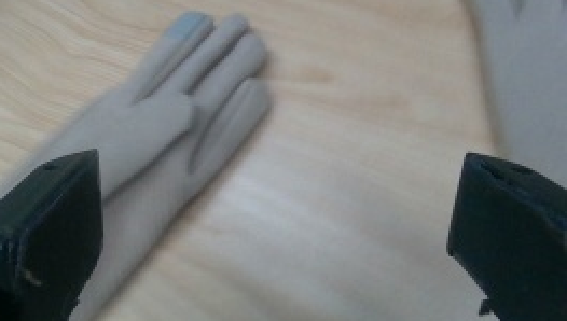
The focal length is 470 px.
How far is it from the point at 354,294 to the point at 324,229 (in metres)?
0.028

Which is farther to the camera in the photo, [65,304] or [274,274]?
[274,274]

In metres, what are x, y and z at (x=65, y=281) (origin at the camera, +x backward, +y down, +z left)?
(-0.076, 0.021, 0.037)

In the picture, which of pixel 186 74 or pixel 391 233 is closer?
pixel 391 233

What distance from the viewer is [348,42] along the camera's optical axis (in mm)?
246

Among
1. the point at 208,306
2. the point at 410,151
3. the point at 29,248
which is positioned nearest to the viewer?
the point at 29,248

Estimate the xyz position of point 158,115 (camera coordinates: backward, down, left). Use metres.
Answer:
(-0.195, -0.019, 0.053)

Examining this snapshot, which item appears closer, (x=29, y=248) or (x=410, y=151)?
(x=29, y=248)

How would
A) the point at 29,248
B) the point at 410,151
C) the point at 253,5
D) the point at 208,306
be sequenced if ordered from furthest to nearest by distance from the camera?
the point at 253,5 → the point at 410,151 → the point at 208,306 → the point at 29,248

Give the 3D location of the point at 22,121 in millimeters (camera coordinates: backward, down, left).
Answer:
(-233, -21, 138)

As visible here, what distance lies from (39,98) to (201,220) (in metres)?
0.124

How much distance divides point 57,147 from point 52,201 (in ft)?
0.527

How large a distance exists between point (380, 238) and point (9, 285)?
0.146 metres

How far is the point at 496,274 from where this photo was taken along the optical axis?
88 millimetres

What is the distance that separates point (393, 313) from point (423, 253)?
0.086 ft

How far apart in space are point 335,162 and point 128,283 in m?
0.100

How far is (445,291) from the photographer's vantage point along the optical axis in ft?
0.571

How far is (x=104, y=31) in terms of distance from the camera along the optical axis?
26.7 cm

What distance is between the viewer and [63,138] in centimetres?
21.9

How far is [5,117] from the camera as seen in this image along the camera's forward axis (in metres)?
0.236

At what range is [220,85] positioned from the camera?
0.710 ft

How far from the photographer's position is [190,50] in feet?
0.766

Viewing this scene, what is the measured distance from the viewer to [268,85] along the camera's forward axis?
0.234 m
